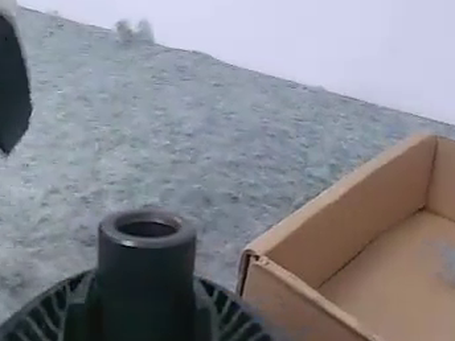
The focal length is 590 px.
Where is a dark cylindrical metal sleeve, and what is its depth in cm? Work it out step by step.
Position in the image: (147, 246)
Endpoints: (100, 310), (192, 312)
Span in the image = sqrt((192 - 100)**2 + (312 - 310)**2) = 92 px
Real span ~ 1.7 cm
Distance from the camera = focal length * real span / span in the image = 590 * 1.7 / 92 = 10.9 cm
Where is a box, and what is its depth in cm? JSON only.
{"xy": [431, 279], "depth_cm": 24.3}
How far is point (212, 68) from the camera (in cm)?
46.8
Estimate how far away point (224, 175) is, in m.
0.314
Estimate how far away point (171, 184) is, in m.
0.301
